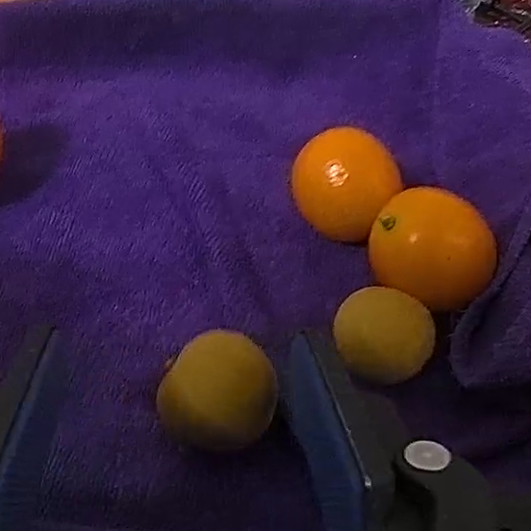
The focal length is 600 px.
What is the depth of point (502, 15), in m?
0.226
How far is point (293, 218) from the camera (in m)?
0.180
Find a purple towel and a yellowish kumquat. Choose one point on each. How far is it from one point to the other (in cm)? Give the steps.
Purple towel: pixel (148, 135), depth ≈ 21.5 cm
Yellowish kumquat: pixel (217, 390), depth ≈ 12.2 cm
Offset in the image plane ≈ 6.6 cm
Depth offset = 21.5 - 12.2 = 9.3 cm
Distance = sqrt(offset in the image plane^2 + depth offset^2) = sqrt(6.6^2 + 9.3^2) = 11.4 cm
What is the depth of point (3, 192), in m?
0.202
